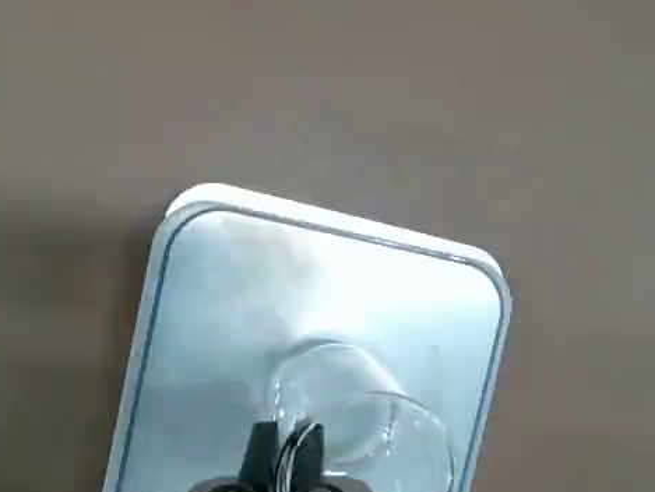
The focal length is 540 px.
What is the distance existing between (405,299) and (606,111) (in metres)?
0.139

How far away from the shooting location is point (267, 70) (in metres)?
0.227

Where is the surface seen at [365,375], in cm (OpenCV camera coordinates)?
(1.5, 5.0, 20.8)

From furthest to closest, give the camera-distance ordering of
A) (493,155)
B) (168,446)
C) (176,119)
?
(493,155) → (176,119) → (168,446)

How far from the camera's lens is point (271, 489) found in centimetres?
13.1

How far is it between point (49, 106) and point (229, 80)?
0.072 m

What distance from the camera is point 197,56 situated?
222 millimetres

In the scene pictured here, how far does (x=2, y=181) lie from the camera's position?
0.211 m

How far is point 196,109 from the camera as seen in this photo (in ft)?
0.729

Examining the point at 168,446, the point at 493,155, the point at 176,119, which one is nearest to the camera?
the point at 168,446

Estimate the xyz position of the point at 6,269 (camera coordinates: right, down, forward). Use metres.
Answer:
(-0.128, 0.009, 0.212)

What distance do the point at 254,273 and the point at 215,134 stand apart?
0.212 ft

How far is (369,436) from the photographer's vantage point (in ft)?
0.695

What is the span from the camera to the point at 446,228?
243mm

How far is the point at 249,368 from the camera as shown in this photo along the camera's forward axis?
19.9 centimetres

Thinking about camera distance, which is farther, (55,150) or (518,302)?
(518,302)

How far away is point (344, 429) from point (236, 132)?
5.04 inches

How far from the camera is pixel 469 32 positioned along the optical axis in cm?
24.2

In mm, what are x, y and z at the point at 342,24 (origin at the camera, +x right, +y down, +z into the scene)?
(6, -94, 232)

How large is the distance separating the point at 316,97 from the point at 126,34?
0.263ft

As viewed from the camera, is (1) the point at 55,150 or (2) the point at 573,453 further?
(2) the point at 573,453

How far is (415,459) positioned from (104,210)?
16.1 cm

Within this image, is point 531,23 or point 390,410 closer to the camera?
point 390,410
